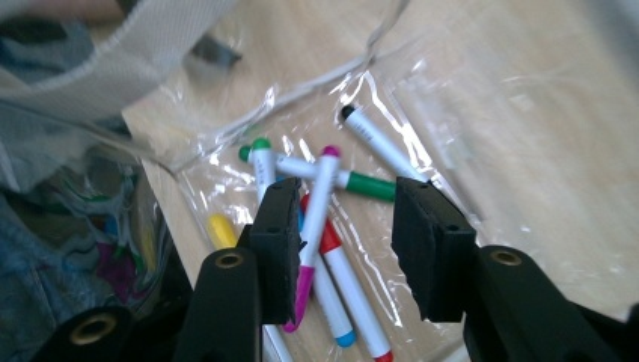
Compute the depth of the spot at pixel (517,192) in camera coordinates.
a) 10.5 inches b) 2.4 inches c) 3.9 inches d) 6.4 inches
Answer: a)
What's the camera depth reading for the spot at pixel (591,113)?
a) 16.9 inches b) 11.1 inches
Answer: b)
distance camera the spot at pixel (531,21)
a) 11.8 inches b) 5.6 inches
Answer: a)
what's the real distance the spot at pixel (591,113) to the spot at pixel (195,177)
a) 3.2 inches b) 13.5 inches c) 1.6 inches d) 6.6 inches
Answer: b)
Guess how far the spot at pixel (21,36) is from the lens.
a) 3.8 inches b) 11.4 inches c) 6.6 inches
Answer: b)
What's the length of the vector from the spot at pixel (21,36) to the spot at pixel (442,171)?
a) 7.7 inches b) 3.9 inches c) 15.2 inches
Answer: c)
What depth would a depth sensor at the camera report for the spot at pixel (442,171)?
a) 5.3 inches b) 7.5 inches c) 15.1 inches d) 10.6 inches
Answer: d)
